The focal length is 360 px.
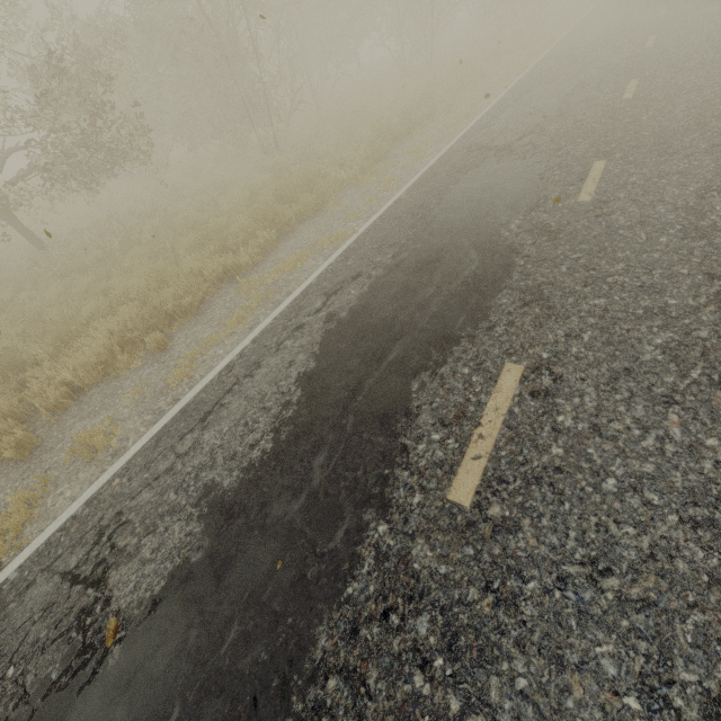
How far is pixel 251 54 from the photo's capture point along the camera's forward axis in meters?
15.7

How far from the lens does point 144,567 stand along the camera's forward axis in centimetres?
305

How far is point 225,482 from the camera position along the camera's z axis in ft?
11.3

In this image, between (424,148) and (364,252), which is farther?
(424,148)

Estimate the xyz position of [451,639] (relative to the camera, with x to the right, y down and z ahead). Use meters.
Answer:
(0.54, 1.65, 2.13)

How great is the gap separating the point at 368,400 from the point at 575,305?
7.89 ft

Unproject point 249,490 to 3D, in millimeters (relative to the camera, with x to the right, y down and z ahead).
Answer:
(-1014, 1189, 3295)

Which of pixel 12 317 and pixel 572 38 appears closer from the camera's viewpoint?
pixel 12 317

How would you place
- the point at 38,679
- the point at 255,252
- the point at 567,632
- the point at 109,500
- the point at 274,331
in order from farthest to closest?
1. the point at 255,252
2. the point at 274,331
3. the point at 109,500
4. the point at 38,679
5. the point at 567,632

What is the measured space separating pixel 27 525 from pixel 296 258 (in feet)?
17.8

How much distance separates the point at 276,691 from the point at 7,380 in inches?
286

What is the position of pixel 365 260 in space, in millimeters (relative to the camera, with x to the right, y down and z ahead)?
(84, -1646, 5953)

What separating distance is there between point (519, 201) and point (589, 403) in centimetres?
417

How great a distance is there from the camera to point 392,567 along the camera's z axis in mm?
2496

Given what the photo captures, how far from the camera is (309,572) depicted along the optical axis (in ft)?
8.61

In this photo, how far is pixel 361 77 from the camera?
25.5 metres

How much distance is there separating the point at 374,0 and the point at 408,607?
31.0 meters

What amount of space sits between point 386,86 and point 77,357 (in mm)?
19299

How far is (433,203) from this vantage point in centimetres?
684

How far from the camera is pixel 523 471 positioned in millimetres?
2725

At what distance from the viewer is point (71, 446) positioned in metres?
4.73

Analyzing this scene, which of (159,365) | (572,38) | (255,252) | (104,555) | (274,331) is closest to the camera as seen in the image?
(104,555)

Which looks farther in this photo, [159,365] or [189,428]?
[159,365]
